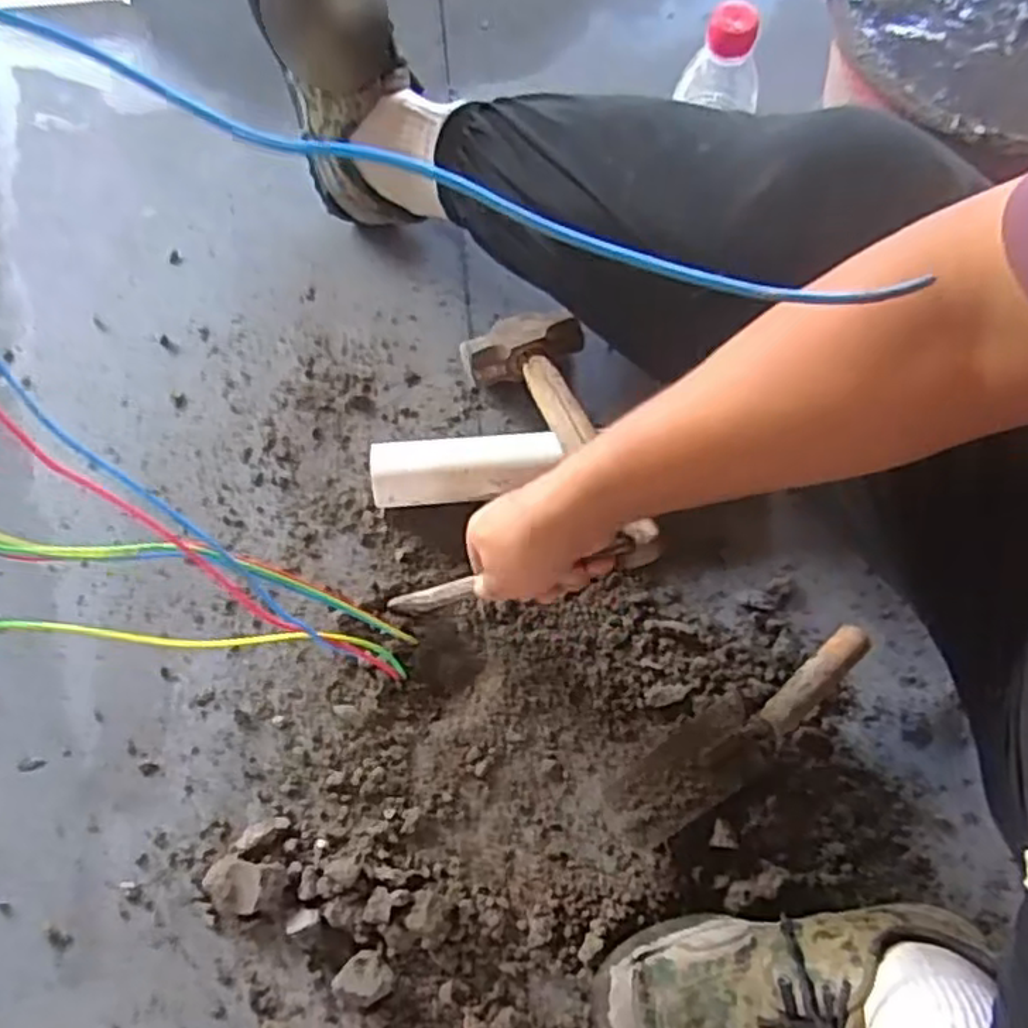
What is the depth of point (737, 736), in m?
0.58
